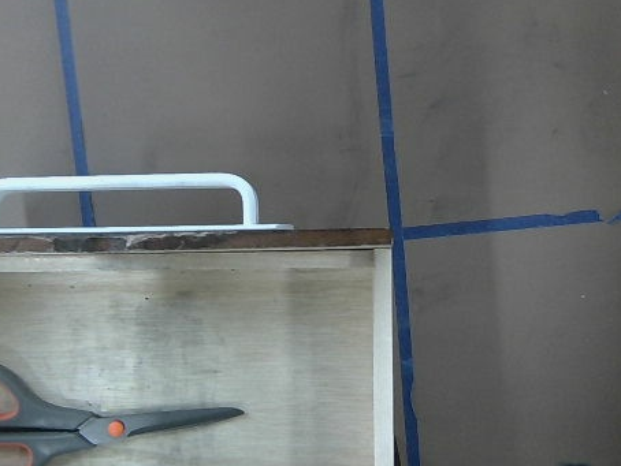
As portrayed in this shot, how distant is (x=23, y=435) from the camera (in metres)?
0.387

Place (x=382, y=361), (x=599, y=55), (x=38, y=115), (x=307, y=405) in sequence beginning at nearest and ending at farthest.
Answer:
(x=382, y=361) → (x=307, y=405) → (x=599, y=55) → (x=38, y=115)

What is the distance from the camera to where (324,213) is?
1.614 ft

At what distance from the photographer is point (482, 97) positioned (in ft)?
1.553

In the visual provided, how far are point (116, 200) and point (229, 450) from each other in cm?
22.4

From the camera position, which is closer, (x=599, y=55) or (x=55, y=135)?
(x=599, y=55)

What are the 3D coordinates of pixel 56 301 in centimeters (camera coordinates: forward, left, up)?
(39.9, 16.0, -4.3)

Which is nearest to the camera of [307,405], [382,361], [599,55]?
[382,361]

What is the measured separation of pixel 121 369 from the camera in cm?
39.5

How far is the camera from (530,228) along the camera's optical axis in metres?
0.480

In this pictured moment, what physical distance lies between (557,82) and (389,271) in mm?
234

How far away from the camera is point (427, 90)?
0.476 m

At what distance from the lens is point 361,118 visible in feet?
1.581

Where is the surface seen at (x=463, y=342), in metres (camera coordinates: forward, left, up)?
(0.493, -0.119, -0.086)

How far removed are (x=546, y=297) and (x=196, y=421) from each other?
27.8cm

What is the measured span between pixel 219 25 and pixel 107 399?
0.929 ft

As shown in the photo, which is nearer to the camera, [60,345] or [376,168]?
[60,345]

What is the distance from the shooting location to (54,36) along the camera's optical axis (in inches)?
19.46

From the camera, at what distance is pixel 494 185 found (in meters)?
0.479

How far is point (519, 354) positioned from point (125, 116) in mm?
359

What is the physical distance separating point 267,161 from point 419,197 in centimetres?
12.0

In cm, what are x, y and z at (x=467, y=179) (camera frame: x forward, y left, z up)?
(48.0, -11.9, 4.1)

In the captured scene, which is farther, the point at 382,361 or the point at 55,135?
the point at 55,135
